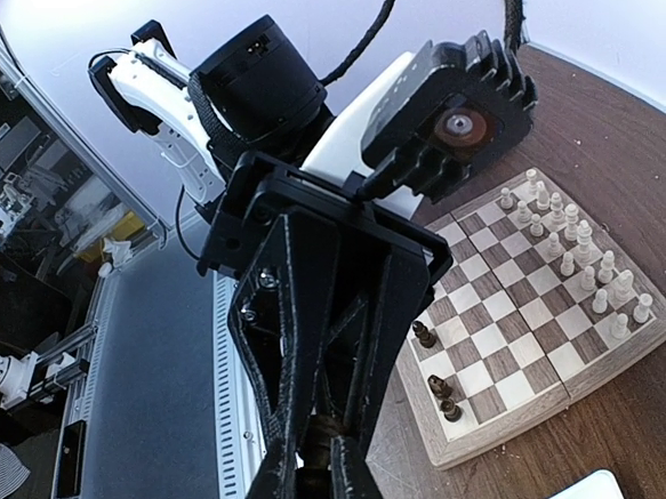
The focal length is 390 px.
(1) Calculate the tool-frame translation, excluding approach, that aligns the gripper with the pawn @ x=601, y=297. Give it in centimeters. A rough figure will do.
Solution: 28 centimeters to the right, 7 centimeters down
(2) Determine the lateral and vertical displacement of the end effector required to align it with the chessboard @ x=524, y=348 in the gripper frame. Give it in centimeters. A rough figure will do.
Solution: 21 centimeters to the right, 13 centimeters down
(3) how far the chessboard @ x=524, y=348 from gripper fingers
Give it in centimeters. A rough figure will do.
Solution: 32 centimeters
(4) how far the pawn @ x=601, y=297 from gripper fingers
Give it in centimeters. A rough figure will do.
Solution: 34 centimeters
